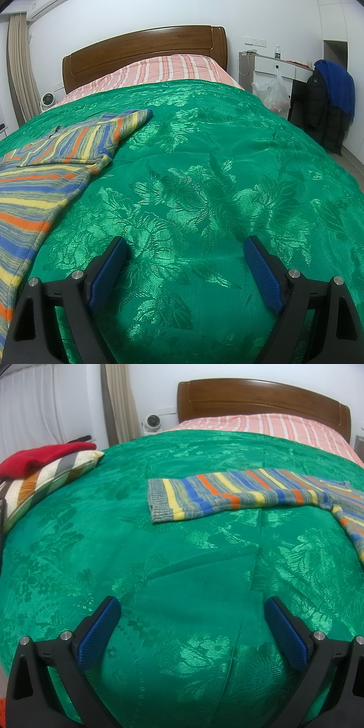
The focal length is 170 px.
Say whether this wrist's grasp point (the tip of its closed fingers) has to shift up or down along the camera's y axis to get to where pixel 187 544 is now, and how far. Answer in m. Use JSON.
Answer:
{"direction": "up", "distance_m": 0.039}

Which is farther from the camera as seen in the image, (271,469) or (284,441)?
(284,441)

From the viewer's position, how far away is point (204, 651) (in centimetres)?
8.2

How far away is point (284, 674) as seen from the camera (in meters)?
0.06

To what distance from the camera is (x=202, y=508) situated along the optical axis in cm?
17.8

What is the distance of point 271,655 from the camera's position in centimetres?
7.4

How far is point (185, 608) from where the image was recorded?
10.3cm

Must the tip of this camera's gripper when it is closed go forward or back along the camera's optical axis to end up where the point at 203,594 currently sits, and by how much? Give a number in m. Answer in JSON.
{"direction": "back", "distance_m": 0.020}

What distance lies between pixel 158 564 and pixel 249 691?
10.7 centimetres

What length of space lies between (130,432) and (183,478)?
7.366 ft

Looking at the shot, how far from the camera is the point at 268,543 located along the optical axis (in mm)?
138

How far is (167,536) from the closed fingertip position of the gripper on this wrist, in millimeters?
57

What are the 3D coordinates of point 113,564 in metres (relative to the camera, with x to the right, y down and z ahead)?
(-0.057, 0.015, 0.136)

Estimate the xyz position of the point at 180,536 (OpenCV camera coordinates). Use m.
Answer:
(-0.001, -0.008, 0.154)

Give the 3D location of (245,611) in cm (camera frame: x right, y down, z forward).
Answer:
(3.9, 4.0, 9.7)

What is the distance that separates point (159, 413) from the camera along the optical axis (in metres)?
1.70

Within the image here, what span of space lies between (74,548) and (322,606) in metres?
0.23

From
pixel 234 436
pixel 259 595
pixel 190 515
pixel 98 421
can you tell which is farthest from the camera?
pixel 98 421

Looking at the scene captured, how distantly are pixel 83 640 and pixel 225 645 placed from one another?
0.246ft

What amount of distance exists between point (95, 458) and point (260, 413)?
5.346 feet

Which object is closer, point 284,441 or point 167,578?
point 167,578

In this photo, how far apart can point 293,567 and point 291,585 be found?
0.062 feet

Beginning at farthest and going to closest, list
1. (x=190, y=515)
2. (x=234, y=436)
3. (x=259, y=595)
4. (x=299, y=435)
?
(x=299, y=435)
(x=234, y=436)
(x=190, y=515)
(x=259, y=595)

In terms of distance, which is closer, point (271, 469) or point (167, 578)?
point (167, 578)

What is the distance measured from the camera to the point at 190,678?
0.233 ft

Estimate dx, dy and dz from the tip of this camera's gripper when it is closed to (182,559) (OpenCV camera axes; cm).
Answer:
(-0.8, -2.7, 0.4)

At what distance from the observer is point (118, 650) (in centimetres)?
8.5
